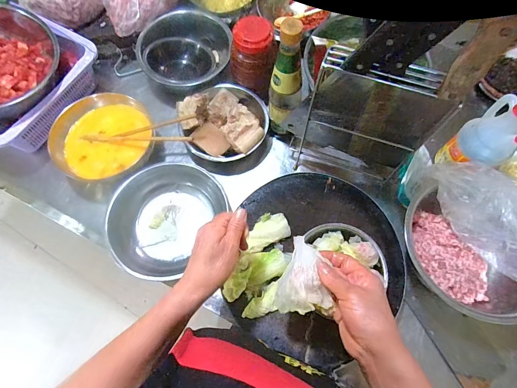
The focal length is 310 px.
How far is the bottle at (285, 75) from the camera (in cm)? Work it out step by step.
Edge pixels: (288, 16), (282, 133)
Actual span ≈ 20.3 cm
Span in pixels = √((288 - 282)² + (133 - 16)²) = 117 px
Depth = focal length · actual span / span in pixels = 310 · 20.3 / 117 = 53.8 cm
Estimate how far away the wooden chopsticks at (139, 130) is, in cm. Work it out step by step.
Edge pixels: (83, 139), (196, 117)
Actual span ≈ 22.3 cm
Span in pixels = √((196 - 83)² + (139 - 117)²) = 115 px
Depth = focal length · actual span / span in pixels = 310 · 22.3 / 115 = 60.1 cm
